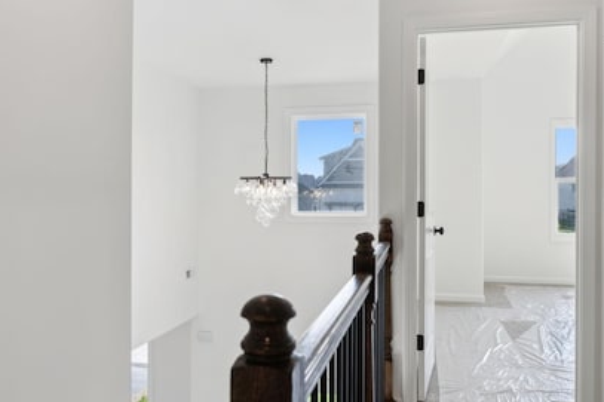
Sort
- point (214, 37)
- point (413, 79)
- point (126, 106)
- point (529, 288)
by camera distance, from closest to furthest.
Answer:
point (126, 106) < point (413, 79) < point (214, 37) < point (529, 288)

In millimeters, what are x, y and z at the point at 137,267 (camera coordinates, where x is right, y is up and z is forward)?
(-1588, -641, 5188)

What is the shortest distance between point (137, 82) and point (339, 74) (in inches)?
85.9

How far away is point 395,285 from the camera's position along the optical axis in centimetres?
296

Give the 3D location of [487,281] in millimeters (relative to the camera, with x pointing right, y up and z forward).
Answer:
(2513, -1087, 7512)

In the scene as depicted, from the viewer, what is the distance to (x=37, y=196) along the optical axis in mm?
1855

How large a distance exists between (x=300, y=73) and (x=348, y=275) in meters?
2.38

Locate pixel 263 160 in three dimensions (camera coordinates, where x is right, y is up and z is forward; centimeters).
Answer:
(-48, 49, 664)

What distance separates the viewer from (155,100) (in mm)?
5509

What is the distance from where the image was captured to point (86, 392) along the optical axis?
83.1 inches

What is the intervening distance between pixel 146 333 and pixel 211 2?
329cm

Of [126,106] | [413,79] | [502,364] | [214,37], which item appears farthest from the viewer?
[214,37]

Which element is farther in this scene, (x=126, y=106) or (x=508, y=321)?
(x=508, y=321)

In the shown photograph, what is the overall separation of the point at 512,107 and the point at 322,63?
3319 mm

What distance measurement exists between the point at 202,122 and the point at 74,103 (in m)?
4.75

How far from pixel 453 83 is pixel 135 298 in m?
4.09

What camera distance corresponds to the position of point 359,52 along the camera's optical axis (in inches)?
198

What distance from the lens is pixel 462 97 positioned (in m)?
6.14

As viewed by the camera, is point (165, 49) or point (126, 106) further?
point (165, 49)

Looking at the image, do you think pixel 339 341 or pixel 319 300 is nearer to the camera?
pixel 339 341

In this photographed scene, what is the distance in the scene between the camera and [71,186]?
2046 millimetres

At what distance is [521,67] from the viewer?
24.2 feet

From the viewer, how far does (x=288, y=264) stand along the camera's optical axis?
259 inches
